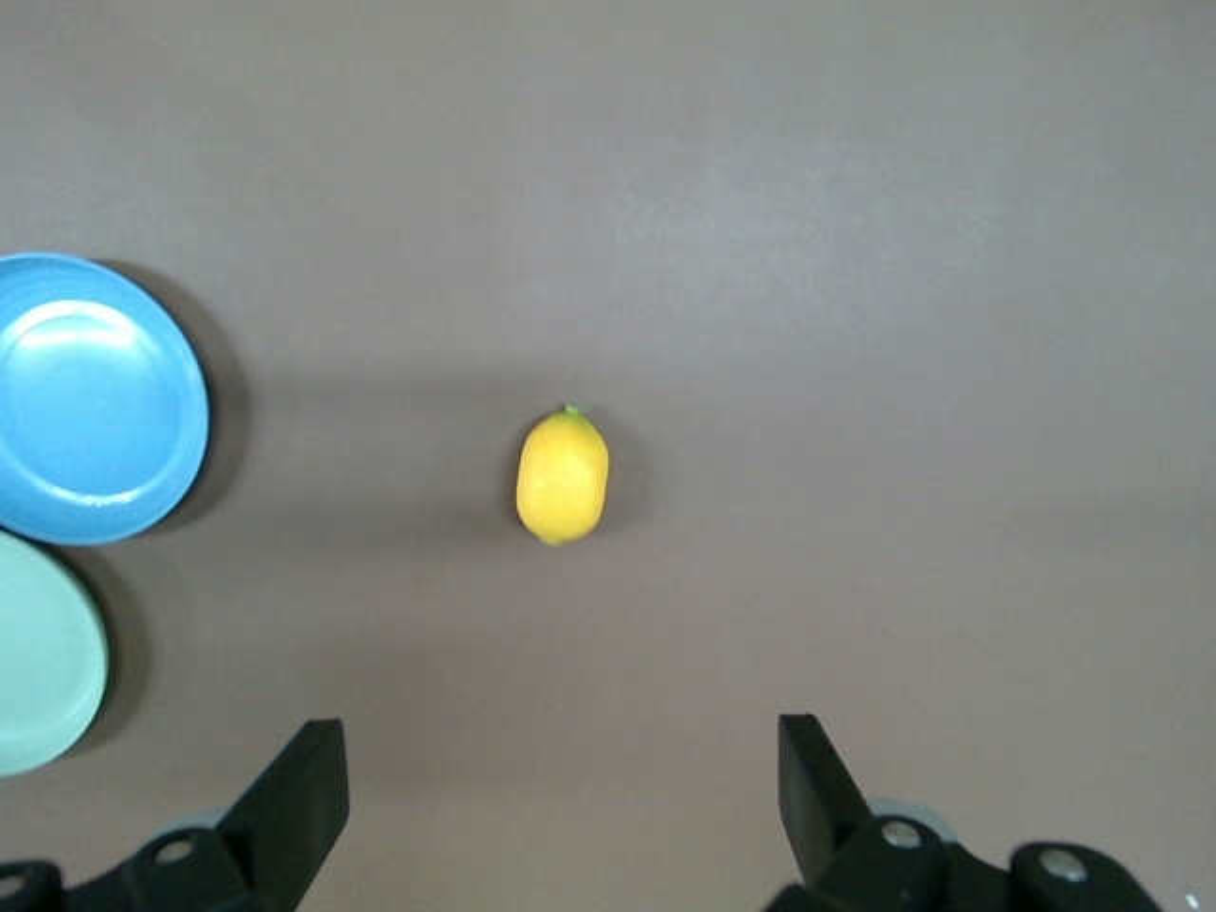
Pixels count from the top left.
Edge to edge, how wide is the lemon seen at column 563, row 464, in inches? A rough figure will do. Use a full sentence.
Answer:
The true width of the lemon seen at column 563, row 464 is 2 in.
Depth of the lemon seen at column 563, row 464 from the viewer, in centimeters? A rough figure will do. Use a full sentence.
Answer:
The lemon seen at column 563, row 464 lies at roughly 46 cm from the camera.
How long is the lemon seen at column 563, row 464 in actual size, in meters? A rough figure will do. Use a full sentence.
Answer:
In the real world, the longest dimension of the lemon seen at column 563, row 464 is about 0.09 m.
